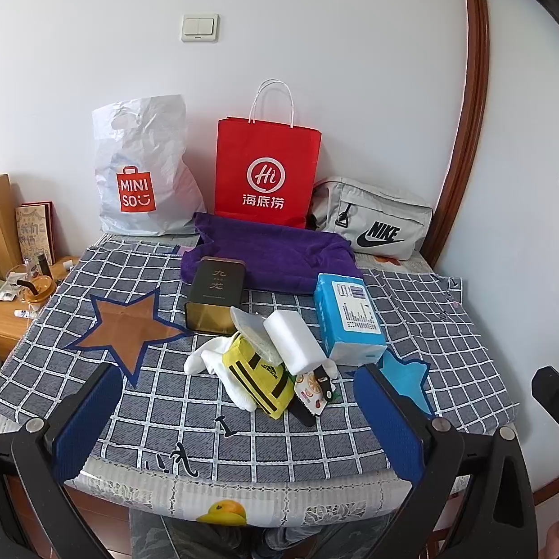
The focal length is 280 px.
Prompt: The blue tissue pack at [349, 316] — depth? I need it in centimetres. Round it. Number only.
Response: 40

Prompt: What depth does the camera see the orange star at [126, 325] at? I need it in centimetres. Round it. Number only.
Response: 41

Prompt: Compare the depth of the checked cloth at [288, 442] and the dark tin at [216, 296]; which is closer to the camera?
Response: checked cloth

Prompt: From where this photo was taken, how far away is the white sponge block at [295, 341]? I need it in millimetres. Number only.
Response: 316

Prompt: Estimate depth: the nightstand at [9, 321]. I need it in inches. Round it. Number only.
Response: 23

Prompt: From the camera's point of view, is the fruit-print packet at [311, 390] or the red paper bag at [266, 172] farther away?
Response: red paper bag

